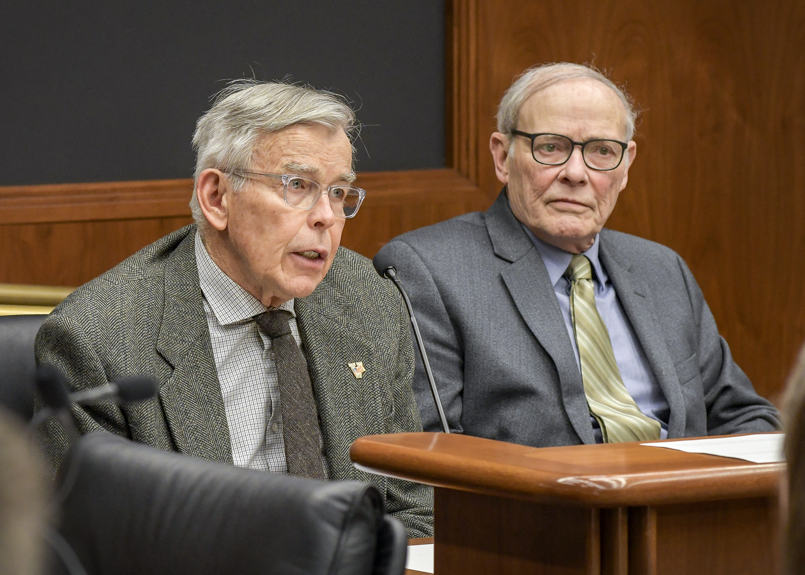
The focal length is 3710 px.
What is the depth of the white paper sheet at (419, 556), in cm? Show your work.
Opposite edges: (430, 543), (430, 573)
Physical size parallel to the image plane ≈ 3.1 cm
Apparent size = 573 - 543 = 30 px
Distance from the camera = focal length × physical size / apparent size = 3710 × 3.1 / 30 = 383.4 cm
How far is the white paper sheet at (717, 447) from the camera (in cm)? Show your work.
Opposite edges: (643, 445), (783, 440)
Physical size parallel to the image plane ≈ 14.2 cm
Apparent size = √((783 - 643)² + (445 - 440)²) = 140 px
Distance from the camera = focal length × physical size / apparent size = 3710 × 14.2 / 140 = 376.3 cm
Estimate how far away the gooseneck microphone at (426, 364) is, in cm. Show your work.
Opposite edges: (388, 267), (449, 430)
Physical size parallel to the image plane ≈ 18.9 cm
Apparent size = √((449 - 388)² + (430 - 267)²) = 174 px
Distance from the camera = focal length × physical size / apparent size = 3710 × 18.9 / 174 = 403.0 cm
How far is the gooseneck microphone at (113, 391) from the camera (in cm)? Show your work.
Opposite edges: (69, 400), (158, 384)
Physical size parallel to the image plane ≈ 6.5 cm
Apparent size = √((158 - 69)² + (400 - 384)²) = 90 px
Distance from the camera = focal length × physical size / apparent size = 3710 × 6.5 / 90 = 267.9 cm
